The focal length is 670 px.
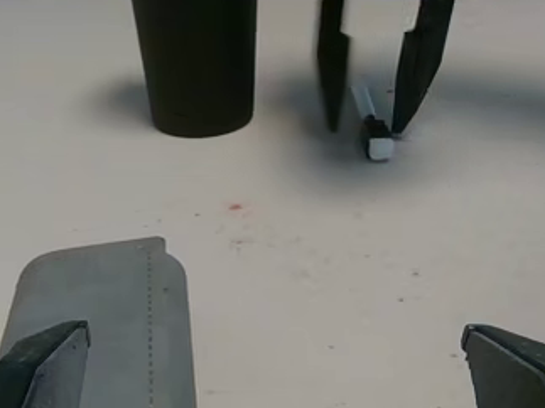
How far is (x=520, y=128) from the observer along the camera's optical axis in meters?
0.369

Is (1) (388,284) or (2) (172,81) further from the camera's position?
(2) (172,81)

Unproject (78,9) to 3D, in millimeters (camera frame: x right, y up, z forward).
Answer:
(-185, 185, 636)

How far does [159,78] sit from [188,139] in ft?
0.117

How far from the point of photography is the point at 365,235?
0.919 ft

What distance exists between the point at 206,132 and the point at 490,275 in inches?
6.97

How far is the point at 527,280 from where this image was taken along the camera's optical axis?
250 mm

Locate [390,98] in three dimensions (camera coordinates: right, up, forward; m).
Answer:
(0.070, 0.062, 0.412)

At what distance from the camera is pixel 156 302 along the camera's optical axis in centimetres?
20.0

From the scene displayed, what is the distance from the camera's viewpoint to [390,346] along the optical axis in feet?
0.721

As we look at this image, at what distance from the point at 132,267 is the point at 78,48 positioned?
362 mm

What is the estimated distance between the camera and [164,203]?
0.308 metres

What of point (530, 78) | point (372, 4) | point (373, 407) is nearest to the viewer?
point (373, 407)

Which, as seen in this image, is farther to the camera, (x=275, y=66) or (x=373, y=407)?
(x=275, y=66)

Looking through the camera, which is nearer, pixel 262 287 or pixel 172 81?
pixel 262 287

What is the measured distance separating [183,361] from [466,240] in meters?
0.142

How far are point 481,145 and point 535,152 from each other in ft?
0.084

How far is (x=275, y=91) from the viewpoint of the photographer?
0.429 metres

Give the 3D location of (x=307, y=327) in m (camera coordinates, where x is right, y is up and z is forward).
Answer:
(0.012, -0.043, 0.229)

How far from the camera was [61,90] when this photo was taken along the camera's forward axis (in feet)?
1.460

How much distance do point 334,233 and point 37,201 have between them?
5.60 inches

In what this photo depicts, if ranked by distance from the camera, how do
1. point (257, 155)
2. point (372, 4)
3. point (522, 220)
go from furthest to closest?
point (372, 4) → point (257, 155) → point (522, 220)

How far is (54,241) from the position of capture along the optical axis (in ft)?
0.919
